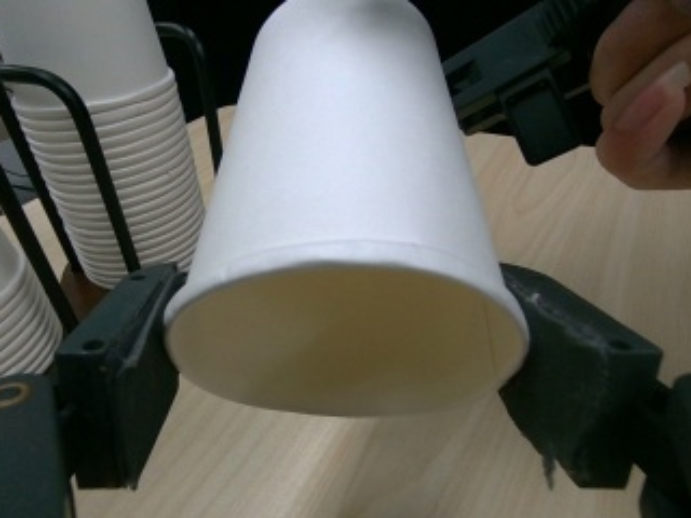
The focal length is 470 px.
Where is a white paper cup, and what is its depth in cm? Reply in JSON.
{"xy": [89, 39], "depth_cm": 18.7}
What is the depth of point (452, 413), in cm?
18.8
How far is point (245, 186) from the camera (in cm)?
7.3
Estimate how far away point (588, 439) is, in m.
0.066
